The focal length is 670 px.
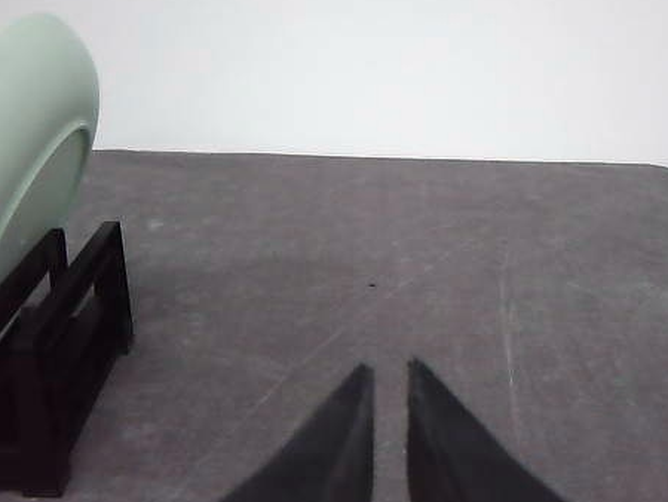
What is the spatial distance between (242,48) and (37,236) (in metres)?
0.425

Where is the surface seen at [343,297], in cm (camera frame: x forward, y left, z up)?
(46.1, -0.7, -3.2)

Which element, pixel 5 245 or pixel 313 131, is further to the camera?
pixel 313 131

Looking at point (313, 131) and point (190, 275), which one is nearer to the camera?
point (190, 275)

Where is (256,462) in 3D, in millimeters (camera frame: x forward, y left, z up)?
(322, 36, -98)

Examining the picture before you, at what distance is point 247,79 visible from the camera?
0.710 meters

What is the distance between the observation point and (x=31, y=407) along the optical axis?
0.943ft

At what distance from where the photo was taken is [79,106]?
0.994 feet

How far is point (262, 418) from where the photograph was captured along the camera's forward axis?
0.350 meters

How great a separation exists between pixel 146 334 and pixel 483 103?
45.4 centimetres

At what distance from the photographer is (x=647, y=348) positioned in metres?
0.411

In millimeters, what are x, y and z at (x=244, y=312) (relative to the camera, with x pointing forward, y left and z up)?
(440, 57, -40)

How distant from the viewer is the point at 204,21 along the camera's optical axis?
2.250ft

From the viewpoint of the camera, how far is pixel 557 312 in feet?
1.466

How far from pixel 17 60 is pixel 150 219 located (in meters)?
0.317

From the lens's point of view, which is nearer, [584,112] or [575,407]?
[575,407]

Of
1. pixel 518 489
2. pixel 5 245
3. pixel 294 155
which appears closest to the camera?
pixel 518 489

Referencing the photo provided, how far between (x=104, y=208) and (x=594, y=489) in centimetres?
44.4

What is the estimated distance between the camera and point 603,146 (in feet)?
2.389

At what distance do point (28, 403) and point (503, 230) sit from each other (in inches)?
15.58

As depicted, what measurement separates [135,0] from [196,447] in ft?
1.661

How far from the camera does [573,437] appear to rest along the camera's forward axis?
1.108 feet

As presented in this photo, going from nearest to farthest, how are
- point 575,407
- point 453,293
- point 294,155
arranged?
point 575,407 → point 453,293 → point 294,155
